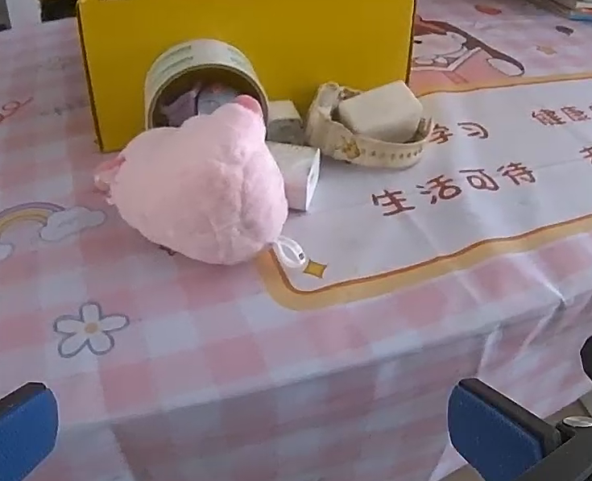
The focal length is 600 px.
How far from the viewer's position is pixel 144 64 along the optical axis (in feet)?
1.271

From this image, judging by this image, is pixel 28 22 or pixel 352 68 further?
pixel 28 22

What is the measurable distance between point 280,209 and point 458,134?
20.4 cm

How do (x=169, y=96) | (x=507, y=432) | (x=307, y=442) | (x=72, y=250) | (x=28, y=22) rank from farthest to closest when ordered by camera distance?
(x=28, y=22) > (x=169, y=96) > (x=72, y=250) > (x=307, y=442) > (x=507, y=432)

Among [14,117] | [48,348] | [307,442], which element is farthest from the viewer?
[14,117]

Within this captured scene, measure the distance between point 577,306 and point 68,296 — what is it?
296 millimetres

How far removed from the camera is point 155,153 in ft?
1.034

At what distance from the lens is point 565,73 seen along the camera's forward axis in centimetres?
57.7

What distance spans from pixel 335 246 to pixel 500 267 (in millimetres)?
100

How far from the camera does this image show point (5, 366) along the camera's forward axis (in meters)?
0.276

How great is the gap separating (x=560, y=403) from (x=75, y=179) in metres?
0.389

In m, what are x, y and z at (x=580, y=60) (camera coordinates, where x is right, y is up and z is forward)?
(0.326, 0.203, 0.610)

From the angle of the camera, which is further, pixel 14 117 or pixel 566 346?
pixel 14 117

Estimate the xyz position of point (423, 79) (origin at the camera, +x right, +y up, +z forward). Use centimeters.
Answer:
(12.0, 14.9, 53.9)

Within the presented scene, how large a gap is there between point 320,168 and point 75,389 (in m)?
0.227

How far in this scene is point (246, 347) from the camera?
29.3cm

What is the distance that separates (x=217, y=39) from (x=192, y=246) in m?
0.158

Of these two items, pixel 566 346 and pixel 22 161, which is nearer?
pixel 566 346

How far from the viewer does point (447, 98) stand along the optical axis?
508 mm

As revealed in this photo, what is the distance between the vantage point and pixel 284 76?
1.388 ft

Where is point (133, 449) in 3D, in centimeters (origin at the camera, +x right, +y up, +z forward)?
(-7.8, -10.3, 27.4)

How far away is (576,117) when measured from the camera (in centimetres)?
49.8

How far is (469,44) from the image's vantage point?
2.034 ft
